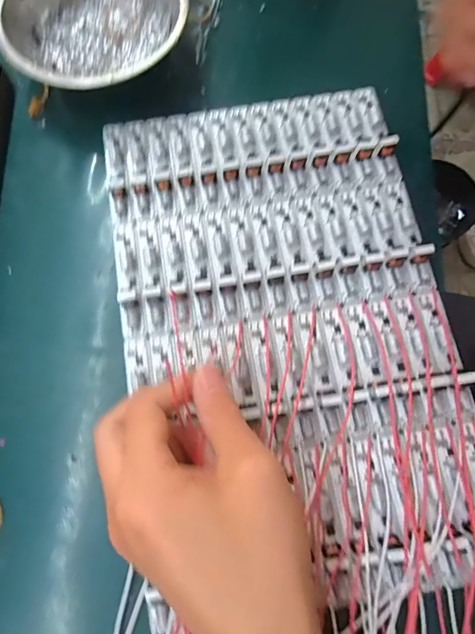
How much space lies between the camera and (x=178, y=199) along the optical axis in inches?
9.72

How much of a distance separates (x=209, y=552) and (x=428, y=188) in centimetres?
97.4

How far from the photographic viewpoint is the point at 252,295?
9.21 inches

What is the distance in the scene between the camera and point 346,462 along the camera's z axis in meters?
0.224

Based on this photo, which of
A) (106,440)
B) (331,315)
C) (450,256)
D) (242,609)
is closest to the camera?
(242,609)

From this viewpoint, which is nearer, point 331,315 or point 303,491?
point 303,491

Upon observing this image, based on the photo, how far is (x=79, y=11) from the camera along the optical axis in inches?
10.46

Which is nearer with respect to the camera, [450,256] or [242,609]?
[242,609]

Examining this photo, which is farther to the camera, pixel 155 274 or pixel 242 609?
pixel 155 274

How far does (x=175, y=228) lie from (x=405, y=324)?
155mm

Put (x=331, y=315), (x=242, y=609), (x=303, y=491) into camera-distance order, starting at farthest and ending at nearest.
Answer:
(x=331, y=315) > (x=303, y=491) > (x=242, y=609)

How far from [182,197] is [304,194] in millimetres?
81

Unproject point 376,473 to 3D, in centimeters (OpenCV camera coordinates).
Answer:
(7.6, 8.4, 22.4)

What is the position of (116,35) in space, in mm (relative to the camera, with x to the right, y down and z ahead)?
(-89, -208, 260)

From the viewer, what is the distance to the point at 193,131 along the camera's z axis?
0.255m

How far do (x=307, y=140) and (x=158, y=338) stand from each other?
16.8cm

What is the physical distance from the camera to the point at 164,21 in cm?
26.1

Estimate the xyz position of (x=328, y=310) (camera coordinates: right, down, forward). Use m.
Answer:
(0.055, -0.005, 0.239)

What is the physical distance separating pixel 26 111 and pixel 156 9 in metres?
0.123

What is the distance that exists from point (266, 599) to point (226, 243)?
6.96 inches

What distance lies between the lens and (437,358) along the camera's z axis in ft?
0.776

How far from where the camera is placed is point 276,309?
0.778 feet

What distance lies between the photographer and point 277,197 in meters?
0.252
